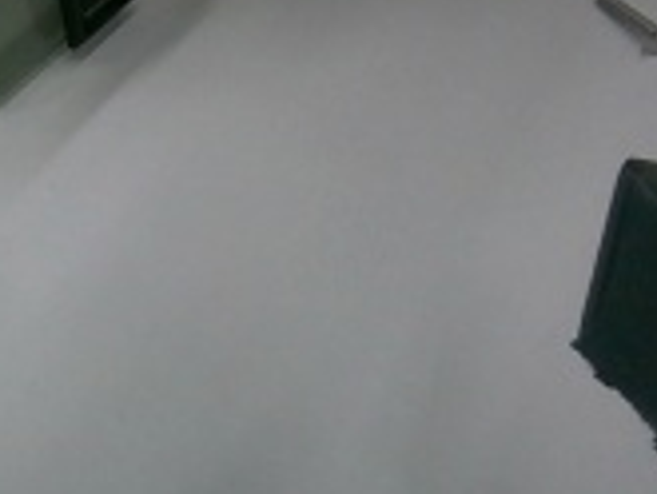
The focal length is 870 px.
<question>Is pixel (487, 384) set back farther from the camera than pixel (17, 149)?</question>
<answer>No</answer>
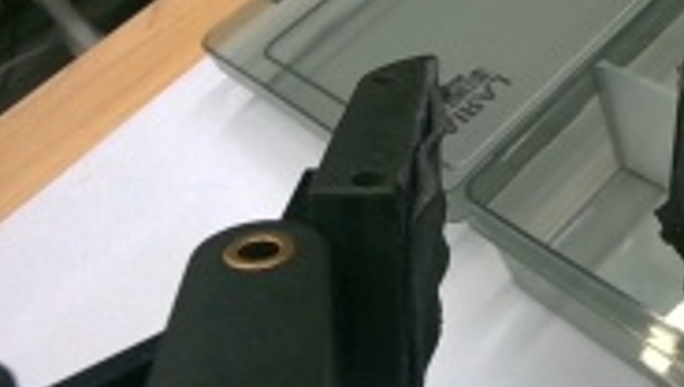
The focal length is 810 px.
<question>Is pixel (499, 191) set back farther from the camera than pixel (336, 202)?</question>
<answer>Yes</answer>
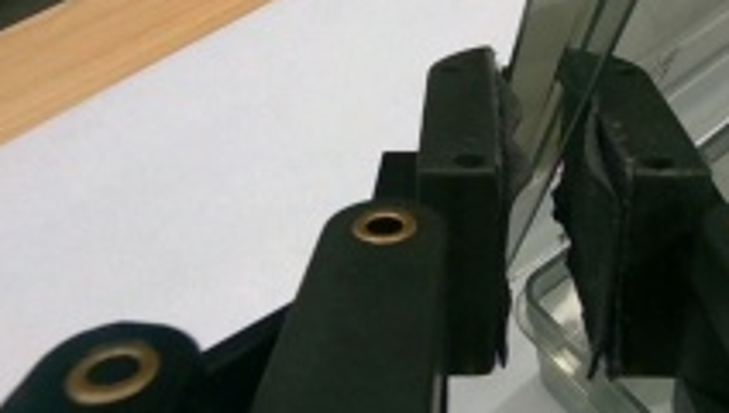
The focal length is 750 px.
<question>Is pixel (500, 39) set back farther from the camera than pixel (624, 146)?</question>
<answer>Yes</answer>
